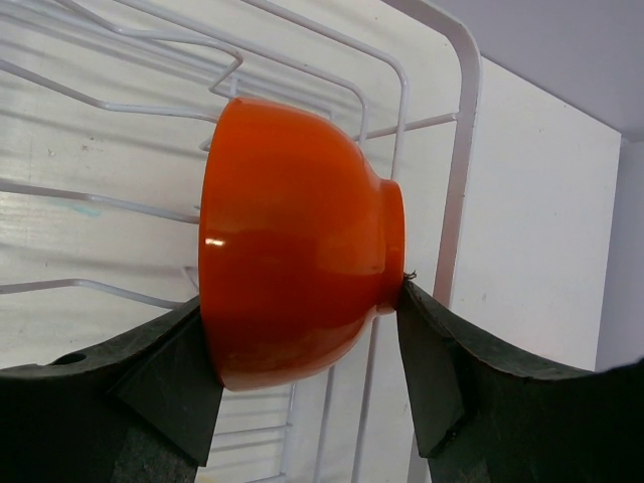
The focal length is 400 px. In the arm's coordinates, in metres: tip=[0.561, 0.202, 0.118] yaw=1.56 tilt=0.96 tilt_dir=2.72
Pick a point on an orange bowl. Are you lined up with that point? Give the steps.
Orange bowl: at (303, 226)
Where the gripper would land, going straight down: (315, 288)
Gap right in the picture ≈ -0.022 m
Gap up in the picture ≈ 0.023 m
Picture right, in the arm's axes = (cos(yaw), sin(yaw)) = (cos(1.56), sin(1.56)) = (0.011, 1.000)
Picture up, in the arm's axes = (-sin(yaw), cos(yaw)) = (-1.000, 0.011)
Move = gap right * picture right + gap up * picture up = -0.022 * (0.011, 1.000) + 0.023 * (-1.000, 0.011) = (-0.023, -0.022) m
Target = tip + move = (0.561, 0.202) + (-0.023, -0.022) = (0.538, 0.180) m
Distance to move = sqrt((-0.023)^2 + (-0.022)^2) = 0.032 m
Lined up (within 0.02 m)? 0.032 >= 0.02, so no
